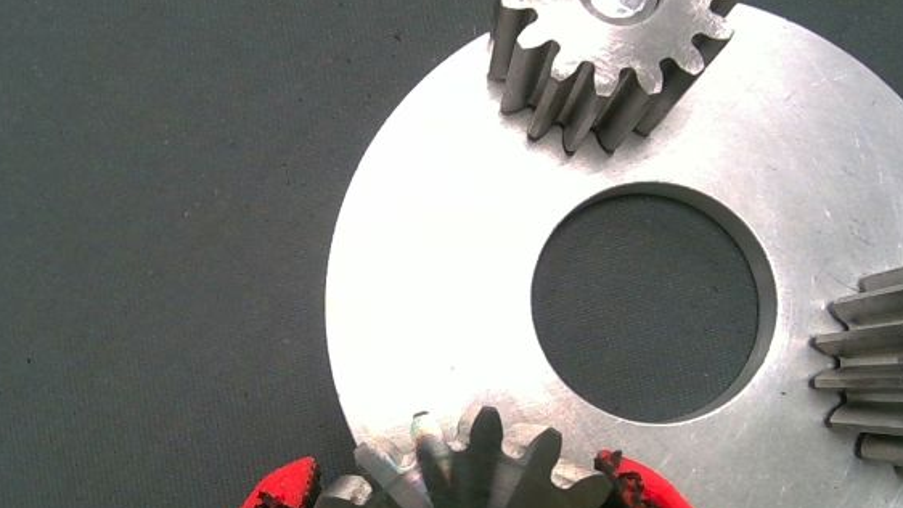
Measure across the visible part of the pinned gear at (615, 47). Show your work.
Actual size ≈ 4.3 cm
Edges: (492, 47), (722, 47)
Size in pixels = 722 − 492 = 230 px
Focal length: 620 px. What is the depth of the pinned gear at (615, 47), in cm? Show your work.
Depth = focal length × actual size ÷ size in pixels = 620 × 4.3 ÷ 230 = 11.6 cm
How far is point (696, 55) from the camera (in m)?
0.108
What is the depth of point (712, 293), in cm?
13.7
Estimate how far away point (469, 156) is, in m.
0.136
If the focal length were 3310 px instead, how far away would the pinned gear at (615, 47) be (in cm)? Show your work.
Depth = focal length × actual size ÷ size in pixels = 3310 × 4.3 ÷ 230 = 61.9 cm
